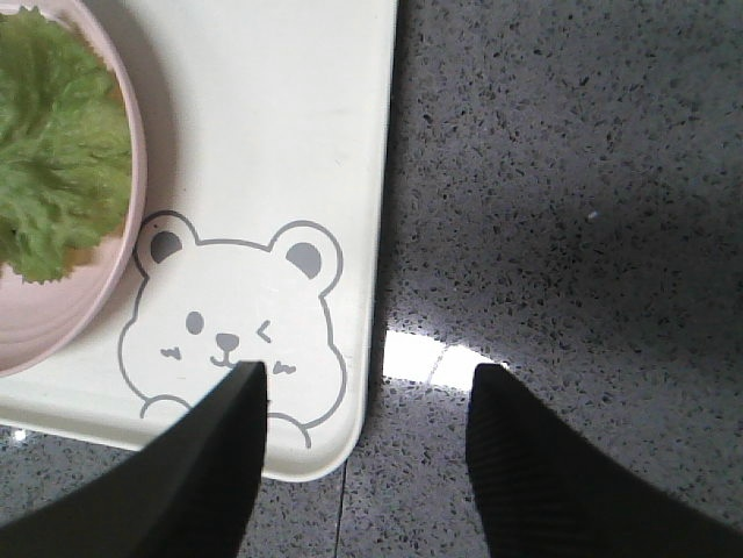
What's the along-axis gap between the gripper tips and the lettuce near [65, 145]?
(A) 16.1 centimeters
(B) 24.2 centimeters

A

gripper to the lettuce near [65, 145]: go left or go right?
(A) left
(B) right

A

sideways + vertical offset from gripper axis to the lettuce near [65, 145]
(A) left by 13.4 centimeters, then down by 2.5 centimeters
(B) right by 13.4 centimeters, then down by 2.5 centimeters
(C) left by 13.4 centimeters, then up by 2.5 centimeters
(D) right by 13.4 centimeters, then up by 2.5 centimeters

C

